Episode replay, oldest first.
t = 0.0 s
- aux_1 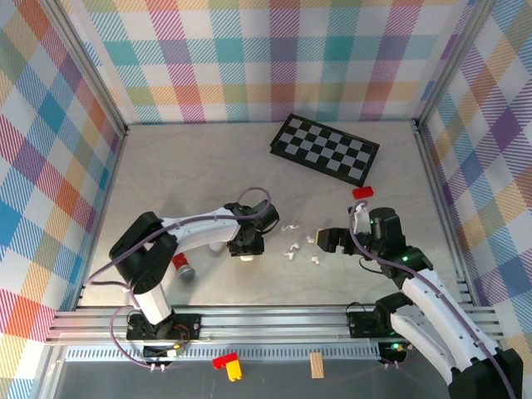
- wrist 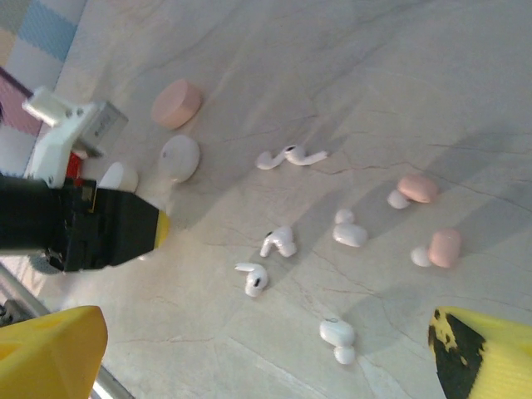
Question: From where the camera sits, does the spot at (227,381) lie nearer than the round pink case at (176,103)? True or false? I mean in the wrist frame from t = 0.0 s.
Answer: True.

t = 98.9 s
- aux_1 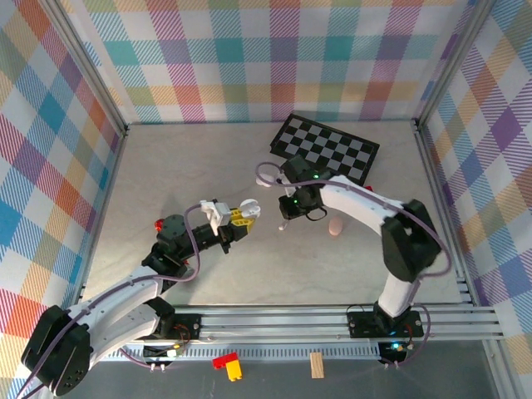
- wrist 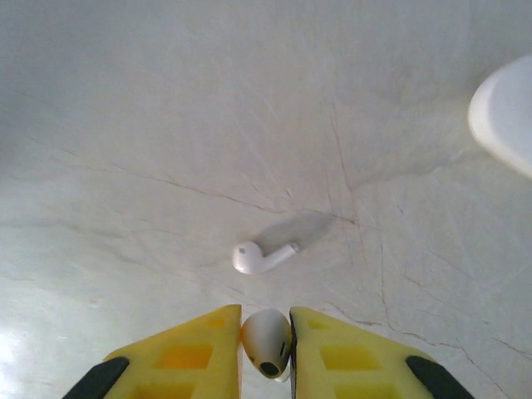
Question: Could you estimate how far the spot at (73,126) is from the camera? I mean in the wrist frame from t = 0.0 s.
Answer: About 0.238 m.

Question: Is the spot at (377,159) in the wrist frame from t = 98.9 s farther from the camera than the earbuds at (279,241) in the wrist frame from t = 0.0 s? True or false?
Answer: False.

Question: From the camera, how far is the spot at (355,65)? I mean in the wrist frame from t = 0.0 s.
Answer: About 0.249 m.

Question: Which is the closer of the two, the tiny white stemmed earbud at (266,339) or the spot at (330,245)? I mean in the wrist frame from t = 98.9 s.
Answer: The tiny white stemmed earbud at (266,339).

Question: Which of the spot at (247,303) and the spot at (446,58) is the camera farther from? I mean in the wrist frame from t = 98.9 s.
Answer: The spot at (247,303).

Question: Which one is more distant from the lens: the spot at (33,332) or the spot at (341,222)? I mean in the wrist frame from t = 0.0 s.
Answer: The spot at (341,222).

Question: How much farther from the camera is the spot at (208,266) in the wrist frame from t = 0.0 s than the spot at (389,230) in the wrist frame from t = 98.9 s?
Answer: 0.127 m.

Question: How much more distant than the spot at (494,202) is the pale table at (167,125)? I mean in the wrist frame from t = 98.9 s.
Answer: About 0.025 m.

